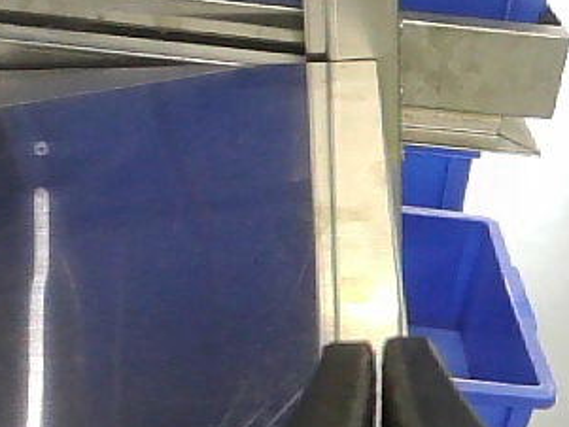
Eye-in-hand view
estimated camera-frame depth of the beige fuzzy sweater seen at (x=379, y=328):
no beige fuzzy sweater in view
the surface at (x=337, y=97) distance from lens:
58.4 cm
